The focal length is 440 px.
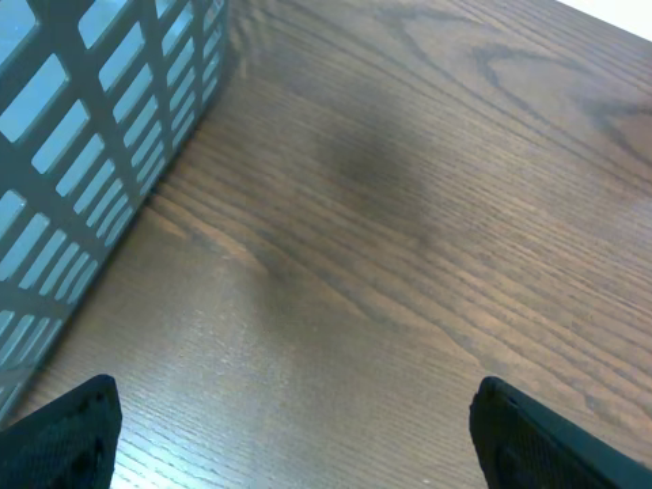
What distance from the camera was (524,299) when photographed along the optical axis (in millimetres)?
337

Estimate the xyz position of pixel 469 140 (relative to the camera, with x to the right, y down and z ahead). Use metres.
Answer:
(0.115, -0.084, 0.368)

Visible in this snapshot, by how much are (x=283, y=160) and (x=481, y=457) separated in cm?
26.8

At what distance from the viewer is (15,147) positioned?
0.386 ft

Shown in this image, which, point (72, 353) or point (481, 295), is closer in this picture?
point (72, 353)

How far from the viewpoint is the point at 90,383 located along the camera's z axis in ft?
0.28

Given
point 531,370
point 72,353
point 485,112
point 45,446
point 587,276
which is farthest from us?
point 485,112

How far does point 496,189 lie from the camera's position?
360 mm

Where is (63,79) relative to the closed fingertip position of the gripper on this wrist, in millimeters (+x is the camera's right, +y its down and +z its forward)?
(-69, -83, 29)

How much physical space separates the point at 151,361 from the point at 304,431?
108 mm

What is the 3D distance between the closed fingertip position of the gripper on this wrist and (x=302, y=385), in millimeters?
204

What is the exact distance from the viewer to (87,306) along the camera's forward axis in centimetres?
27.7

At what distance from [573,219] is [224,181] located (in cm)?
27.6

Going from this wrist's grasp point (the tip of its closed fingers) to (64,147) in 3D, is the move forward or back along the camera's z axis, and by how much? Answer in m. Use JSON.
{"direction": "forward", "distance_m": 0.047}

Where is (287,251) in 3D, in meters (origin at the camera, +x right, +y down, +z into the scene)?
(-0.028, 0.005, 0.312)

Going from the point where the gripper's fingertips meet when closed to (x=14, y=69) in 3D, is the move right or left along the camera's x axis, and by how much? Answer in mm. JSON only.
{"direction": "left", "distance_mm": 70}

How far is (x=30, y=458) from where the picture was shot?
0.206 ft

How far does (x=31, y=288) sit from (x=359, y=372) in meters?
0.20

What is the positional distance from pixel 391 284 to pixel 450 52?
216 millimetres

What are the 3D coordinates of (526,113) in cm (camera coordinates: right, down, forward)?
(16.9, -11.1, 38.6)

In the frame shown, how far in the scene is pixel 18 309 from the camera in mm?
167

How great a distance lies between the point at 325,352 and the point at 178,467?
4.56 inches

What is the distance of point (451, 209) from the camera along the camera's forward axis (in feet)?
1.14

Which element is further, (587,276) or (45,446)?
(587,276)

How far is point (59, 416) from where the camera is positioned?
7.1 cm

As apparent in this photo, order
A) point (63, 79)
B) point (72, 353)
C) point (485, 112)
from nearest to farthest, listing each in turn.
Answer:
point (63, 79) < point (72, 353) < point (485, 112)

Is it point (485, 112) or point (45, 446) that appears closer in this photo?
point (45, 446)
